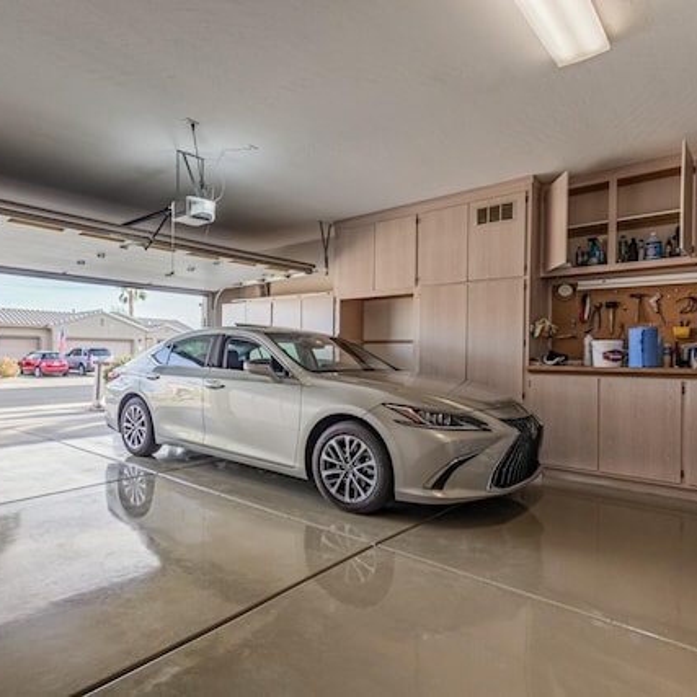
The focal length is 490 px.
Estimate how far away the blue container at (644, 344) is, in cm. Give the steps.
Opposite edges: (644, 325), (644, 367)
Real size ≈ 35.1 cm
Apparent size = 367 - 325 = 42 px
Distance from the camera = focal length × real size / apparent size = 490 × 35.1 / 42 = 409.5 cm
